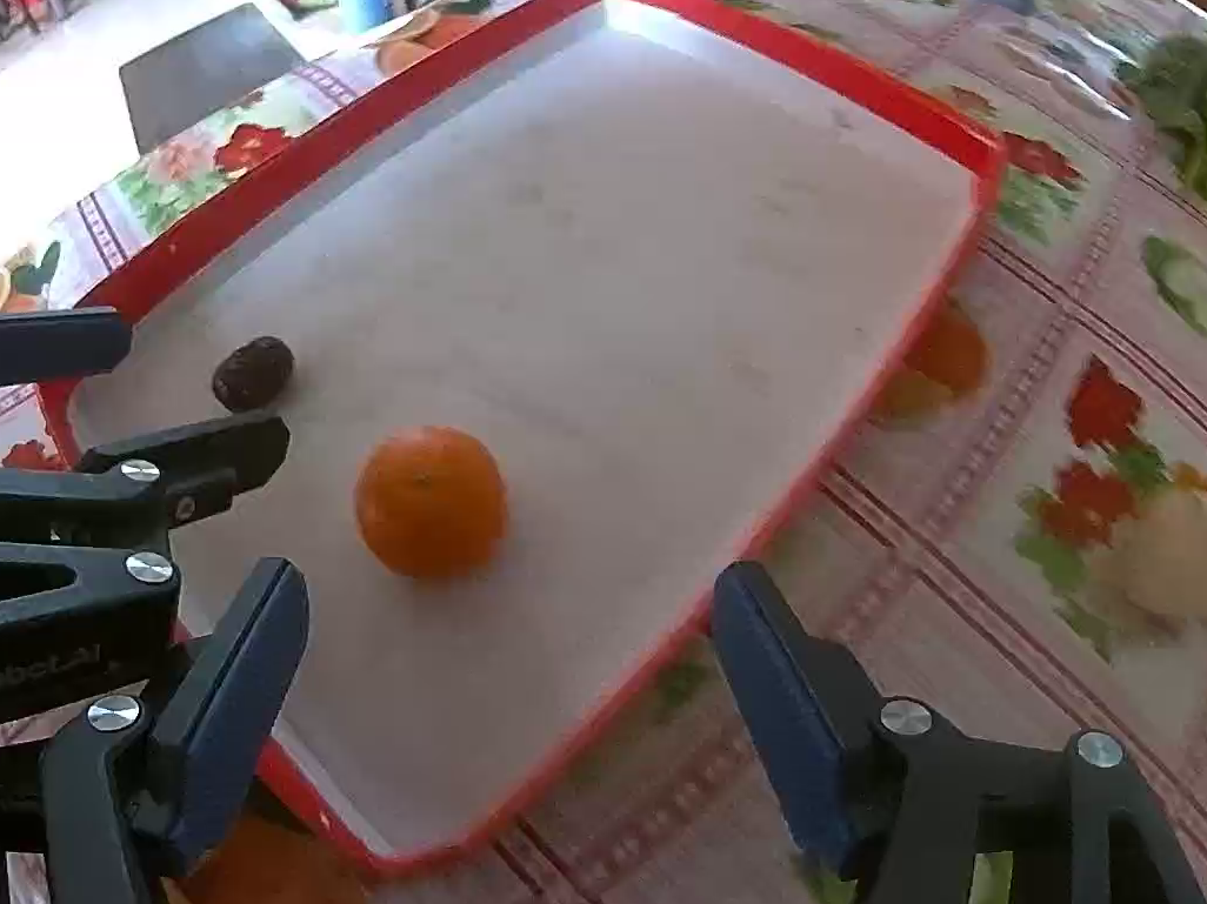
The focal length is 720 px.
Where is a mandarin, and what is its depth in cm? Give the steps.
Location: (432, 501)
Edge pixels: (426, 427), (436, 582)
Apparent size = sqrt((436 - 426)^2 + (582 - 427)^2) = 155 px
Real size ≈ 3.7 cm
Depth = focal length * real size / apparent size = 720 * 3.7 / 155 = 17.2 cm
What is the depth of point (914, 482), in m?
0.178
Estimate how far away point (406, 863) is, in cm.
12.3
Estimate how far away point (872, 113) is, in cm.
24.6
